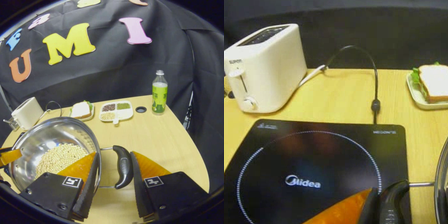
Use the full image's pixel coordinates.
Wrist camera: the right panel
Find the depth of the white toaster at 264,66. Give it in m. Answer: 0.387 m
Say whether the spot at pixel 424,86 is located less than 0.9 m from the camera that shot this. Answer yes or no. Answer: yes
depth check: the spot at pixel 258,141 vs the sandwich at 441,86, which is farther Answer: the sandwich at 441,86
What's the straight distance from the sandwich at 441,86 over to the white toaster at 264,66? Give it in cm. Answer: 36.2 cm
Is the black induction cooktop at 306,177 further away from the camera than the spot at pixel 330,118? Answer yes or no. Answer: no
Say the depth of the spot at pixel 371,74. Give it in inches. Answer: 21.4 in
